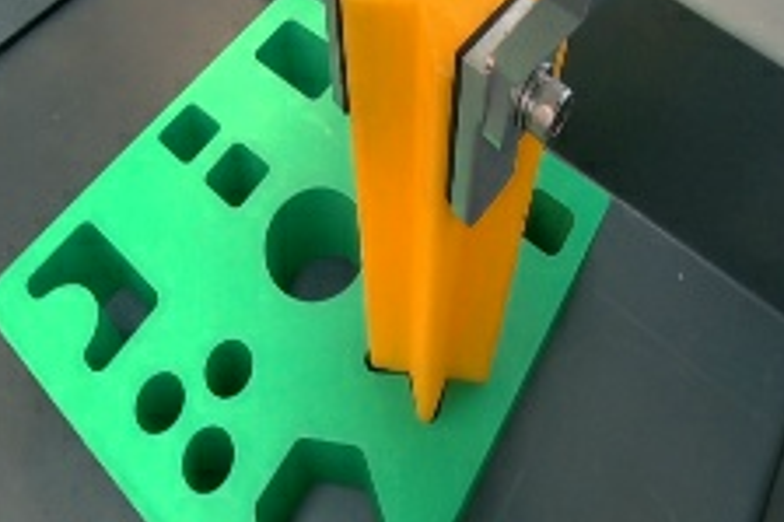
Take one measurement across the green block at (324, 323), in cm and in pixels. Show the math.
Real span ~ 22.4 cm
Edge pixels: (139, 137), (475, 474)
Span in pixels = sqrt((475 - 139)**2 + (474 - 137)**2) = 476 px
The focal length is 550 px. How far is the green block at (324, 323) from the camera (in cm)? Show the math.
Depth = focal length * real span / span in pixels = 550 * 22.4 / 476 = 25.9 cm
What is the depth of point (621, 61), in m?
0.305
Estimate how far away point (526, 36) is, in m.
0.110
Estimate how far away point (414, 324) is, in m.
0.191
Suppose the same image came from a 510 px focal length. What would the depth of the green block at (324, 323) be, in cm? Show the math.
Depth = focal length * real span / span in pixels = 510 * 22.4 / 476 = 24.0 cm
